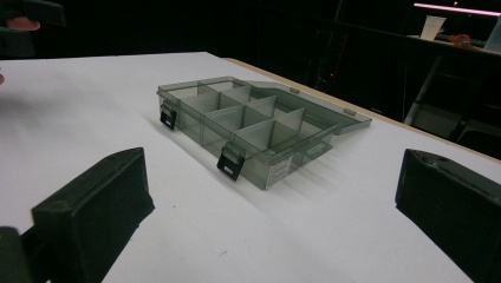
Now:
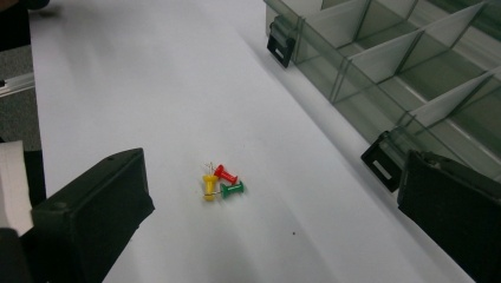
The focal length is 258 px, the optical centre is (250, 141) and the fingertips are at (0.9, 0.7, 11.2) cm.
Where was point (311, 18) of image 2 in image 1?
[184, 99]
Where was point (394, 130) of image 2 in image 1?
[227, 143]
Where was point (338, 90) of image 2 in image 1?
[203, 135]
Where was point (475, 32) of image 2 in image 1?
[278, 110]
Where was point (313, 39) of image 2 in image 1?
[186, 109]
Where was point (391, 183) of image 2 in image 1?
[233, 175]
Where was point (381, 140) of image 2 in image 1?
[223, 152]
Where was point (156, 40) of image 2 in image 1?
[79, 120]
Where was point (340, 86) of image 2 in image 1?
[203, 132]
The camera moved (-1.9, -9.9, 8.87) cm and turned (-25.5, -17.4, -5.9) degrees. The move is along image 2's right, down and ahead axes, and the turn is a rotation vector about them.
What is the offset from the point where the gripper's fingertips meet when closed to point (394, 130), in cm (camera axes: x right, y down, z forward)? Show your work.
Same point in image 1: (227, 143)
Lens distortion: small
Corrected for the turn = (227, 143) rotated by (25.5, 17.4, 5.9) degrees = (316, 20)
Parallax in y = 20 - 130 = -110 px
Pixels from centre = 20 - 141 = -121 px
Depth = (focal length * move down - pixels from centre * move ahead) / parallax = (258 * (-9.9) - (-121) * 8.87) / (-110) = (-2554.2 - (-1073.27)) / (-110) = -1480.93 / (-110) = 13.5 cm
Right of the camera = (x - centre x) * depth / focal length = (394 - 250) * 13.5 / 258 = 7.5 cm
Down from the camera = (y - centre y) * depth / focal length = (130 - 141) * 13.5 / 258 = -0.6 cm
From the fingertips = (right, down, depth) - fingertips = (7.5, -0.6, 13.5) - (0.9, 0.7, 11.2) = (6.6, -1.3, 2.3) cm
Is that point where the fingertips would close? no
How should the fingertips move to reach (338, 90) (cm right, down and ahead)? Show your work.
Same point in image 1: (203, 135)
Lens distortion: small
Corrected for the turn = (203, 135) rotated by (25.5, 17.4, 5.9) degrees = (290, 9)
Parallax in y = 9 - 90 = -81 px
Pixels from centre = 9 - 141 = -132 px
Depth = (focal length * move down - pixels from centre * move ahead) / parallax = (258 * (-9.9) - (-132) * 8.87) / (-81) = (-2554.2 - (-1170.84)) / (-81) = -1383.36 / (-81) = 17.1 cm
Right of the camera = (x - centre x) * depth / focal length = (338 - 250) * 17.1 / 258 = 5.8 cm
Down from the camera = (y - centre y) * depth / focal length = (90 - 141) * 17.1 / 258 = -3.4 cm
From the fingertips = (right, down, depth) - fingertips = (5.8, -3.4, 17.1) - (0.9, 0.7, 11.2) = (4.9, -4.1, 5.9) cm
Is that point where the fingertips would close? no
